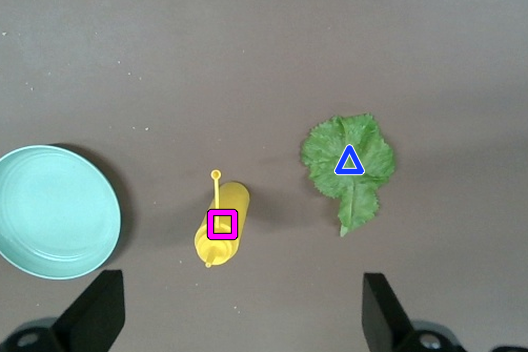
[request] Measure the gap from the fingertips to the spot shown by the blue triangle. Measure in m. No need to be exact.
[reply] 0.40m
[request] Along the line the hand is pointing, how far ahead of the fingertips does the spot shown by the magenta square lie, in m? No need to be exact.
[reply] 0.13m
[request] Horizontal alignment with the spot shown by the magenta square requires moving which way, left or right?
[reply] left
